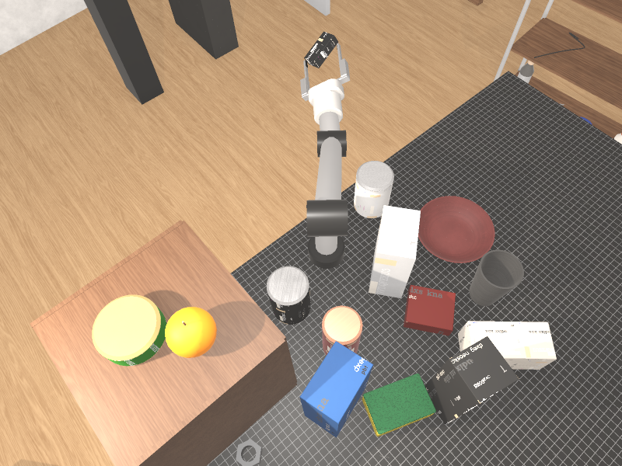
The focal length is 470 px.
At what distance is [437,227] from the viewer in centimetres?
98.0

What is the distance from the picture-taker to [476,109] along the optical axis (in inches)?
45.01

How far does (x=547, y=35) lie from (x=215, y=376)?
2.232 metres

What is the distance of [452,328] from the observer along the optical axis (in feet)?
2.763

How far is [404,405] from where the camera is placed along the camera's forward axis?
775 mm

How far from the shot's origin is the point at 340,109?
40.22 inches

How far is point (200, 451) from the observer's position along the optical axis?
68.5 cm

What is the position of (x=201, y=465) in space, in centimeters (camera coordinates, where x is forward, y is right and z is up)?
(74.9, -17.4, -37.2)

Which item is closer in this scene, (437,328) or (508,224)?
(437,328)

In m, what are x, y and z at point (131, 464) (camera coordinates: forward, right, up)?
(0.535, -0.205, -0.265)

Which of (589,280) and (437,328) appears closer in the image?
(437,328)

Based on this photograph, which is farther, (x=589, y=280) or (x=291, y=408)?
(x=589, y=280)

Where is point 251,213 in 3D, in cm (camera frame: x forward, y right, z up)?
(208.6, -26.4, 8.8)

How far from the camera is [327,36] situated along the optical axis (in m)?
1.111

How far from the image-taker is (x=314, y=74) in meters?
2.506

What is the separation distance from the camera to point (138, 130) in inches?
92.42

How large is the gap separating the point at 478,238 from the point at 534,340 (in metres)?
0.244

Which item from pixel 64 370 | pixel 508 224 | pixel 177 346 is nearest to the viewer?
pixel 177 346

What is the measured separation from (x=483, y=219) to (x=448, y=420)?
1.343 ft

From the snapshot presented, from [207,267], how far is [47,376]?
4.822ft

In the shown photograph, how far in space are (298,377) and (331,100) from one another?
0.577 metres

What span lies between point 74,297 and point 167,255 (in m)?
0.134

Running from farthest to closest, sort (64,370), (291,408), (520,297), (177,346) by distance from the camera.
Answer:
(520,297) → (291,408) → (64,370) → (177,346)
